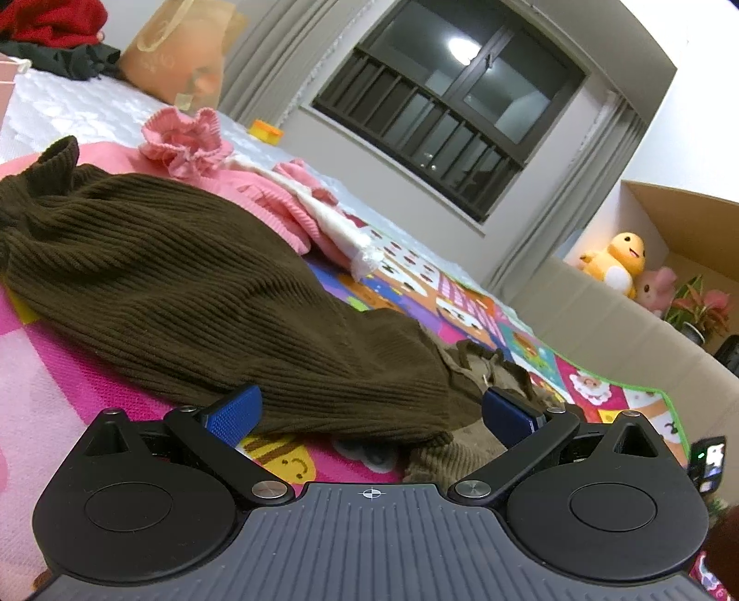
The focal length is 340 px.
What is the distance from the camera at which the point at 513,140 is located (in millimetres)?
2021

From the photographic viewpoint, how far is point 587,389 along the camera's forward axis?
706 millimetres

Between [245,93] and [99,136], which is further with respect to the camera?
[245,93]

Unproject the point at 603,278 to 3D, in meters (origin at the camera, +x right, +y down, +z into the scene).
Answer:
(0.996, -0.116, 1.236)

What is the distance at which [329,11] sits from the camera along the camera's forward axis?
5.149 ft

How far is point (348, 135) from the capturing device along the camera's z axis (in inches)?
77.86

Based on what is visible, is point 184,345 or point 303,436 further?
point 303,436

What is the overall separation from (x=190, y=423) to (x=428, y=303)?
47.9 cm

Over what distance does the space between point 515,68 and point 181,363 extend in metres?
2.609

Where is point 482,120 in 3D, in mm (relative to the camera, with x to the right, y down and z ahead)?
(745, -1233, 1991)

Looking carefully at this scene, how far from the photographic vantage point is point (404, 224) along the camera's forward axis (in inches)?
85.90

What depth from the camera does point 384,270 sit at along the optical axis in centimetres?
52.5

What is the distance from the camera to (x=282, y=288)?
0.545 ft

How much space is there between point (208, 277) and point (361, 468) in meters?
0.112

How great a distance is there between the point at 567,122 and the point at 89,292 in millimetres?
2632

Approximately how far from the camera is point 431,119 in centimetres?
203.9

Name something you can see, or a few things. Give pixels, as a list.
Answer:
- dark window (462, 107)
